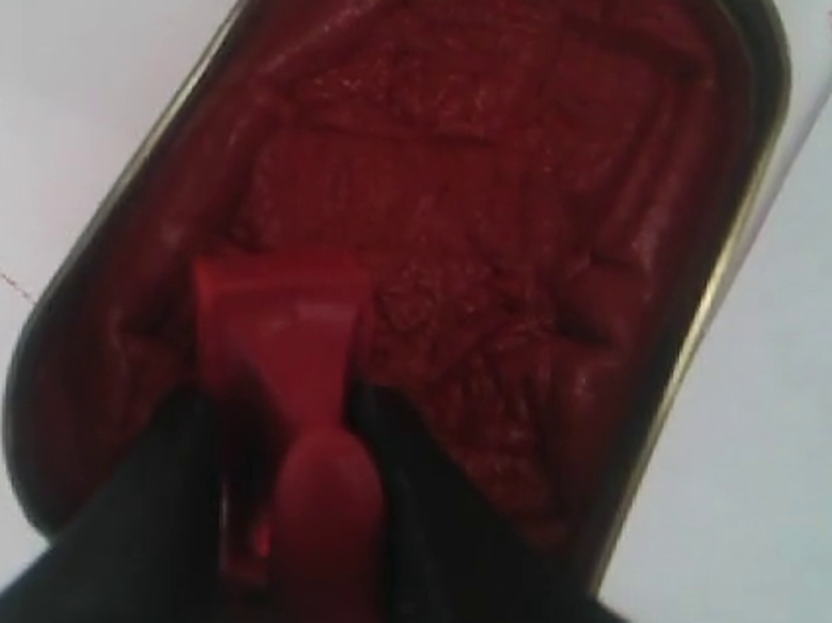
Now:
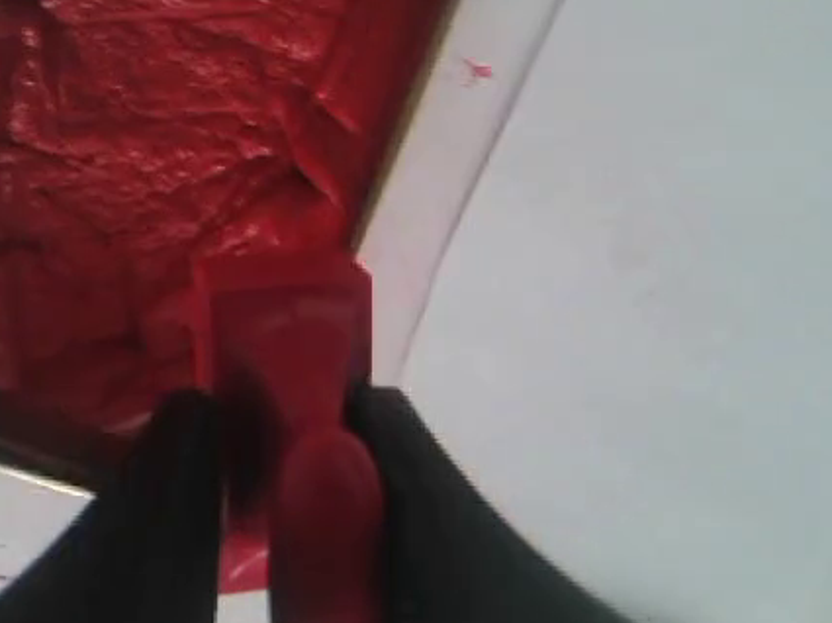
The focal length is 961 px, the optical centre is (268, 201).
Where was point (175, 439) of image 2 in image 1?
on the gripper
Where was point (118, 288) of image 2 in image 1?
hidden
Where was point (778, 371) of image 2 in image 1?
out of view
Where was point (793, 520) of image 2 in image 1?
out of view
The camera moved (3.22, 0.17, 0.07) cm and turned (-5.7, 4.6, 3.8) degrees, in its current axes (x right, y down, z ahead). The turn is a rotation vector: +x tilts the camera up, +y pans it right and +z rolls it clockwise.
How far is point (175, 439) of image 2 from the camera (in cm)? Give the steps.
In image 1: it moves with the camera, so can't triangulate
Depth ≈ 9.9 cm
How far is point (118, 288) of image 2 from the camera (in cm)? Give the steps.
In image 1: hidden, so can't triangulate
Depth ≈ 17.7 cm
